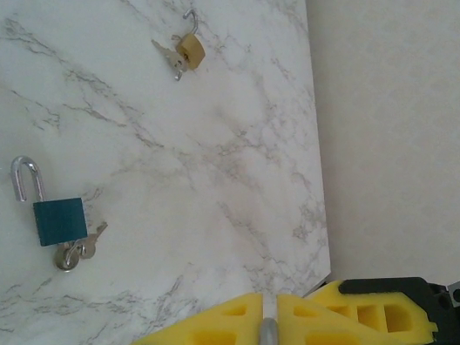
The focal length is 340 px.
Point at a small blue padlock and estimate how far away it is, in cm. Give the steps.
Pixel: (60, 219)
Opposite edges: (27, 157), (71, 241)
Span in the image = sqrt((71 - 27)^2 + (241 - 157)^2) = 95 px
Actual span: about 5.1 cm
Distance = focal length * actual span / span in the image = 340 * 5.1 / 95 = 18.3 cm
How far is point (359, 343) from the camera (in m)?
0.067
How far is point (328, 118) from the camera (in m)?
0.720
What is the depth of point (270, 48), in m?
0.500
